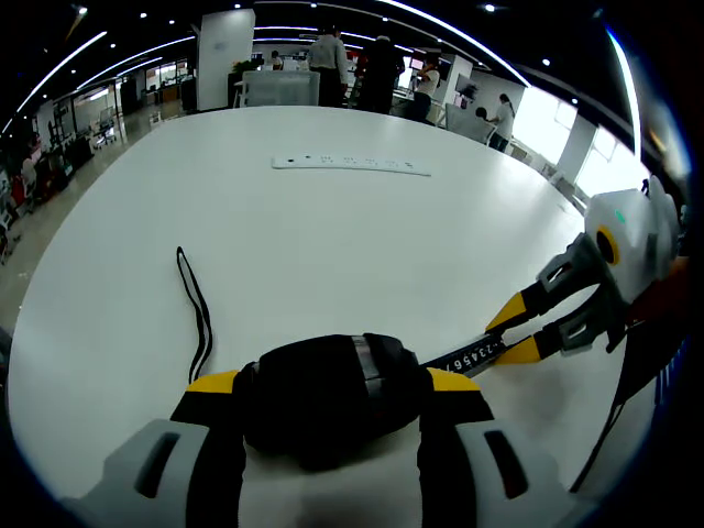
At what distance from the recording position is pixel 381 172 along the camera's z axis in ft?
1.22

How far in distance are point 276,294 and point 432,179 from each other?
370 mm

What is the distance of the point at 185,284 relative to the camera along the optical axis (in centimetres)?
17.1

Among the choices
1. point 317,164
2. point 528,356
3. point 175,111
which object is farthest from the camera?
point 175,111

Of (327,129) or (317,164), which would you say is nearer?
(317,164)

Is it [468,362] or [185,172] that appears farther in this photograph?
[185,172]

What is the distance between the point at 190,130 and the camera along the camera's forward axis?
0.46 m

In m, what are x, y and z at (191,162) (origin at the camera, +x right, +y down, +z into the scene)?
(-0.272, -0.193, 0.322)

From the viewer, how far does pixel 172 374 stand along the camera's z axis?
0.403 feet

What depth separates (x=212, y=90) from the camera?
315.3cm

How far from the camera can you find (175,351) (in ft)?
0.44

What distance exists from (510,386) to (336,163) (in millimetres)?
396

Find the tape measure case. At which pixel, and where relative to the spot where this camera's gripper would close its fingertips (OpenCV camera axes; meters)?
(331, 402), offset (-0.008, -0.007, -0.036)

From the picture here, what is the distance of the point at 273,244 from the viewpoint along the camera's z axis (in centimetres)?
21.9

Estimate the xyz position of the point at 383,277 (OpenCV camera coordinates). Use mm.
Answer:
(38, 8, 214)

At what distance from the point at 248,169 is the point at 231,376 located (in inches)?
12.44

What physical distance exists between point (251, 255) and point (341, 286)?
3.50 inches

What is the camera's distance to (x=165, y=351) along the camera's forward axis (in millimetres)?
132
